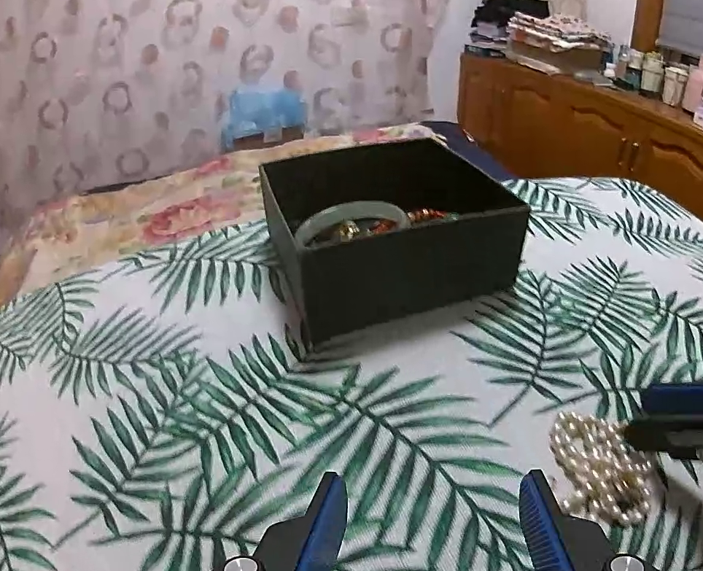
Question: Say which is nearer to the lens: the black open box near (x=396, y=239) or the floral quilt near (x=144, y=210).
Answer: I'd say the black open box.

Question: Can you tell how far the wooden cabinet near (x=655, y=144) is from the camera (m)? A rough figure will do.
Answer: Its depth is about 1.12 m.

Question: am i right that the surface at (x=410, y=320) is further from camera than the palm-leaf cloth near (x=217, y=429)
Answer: yes

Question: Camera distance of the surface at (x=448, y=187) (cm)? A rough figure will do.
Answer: It's 31 cm away.

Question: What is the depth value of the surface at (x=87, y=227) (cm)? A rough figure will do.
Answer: 110 cm or so.

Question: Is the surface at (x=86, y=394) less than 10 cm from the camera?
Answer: no

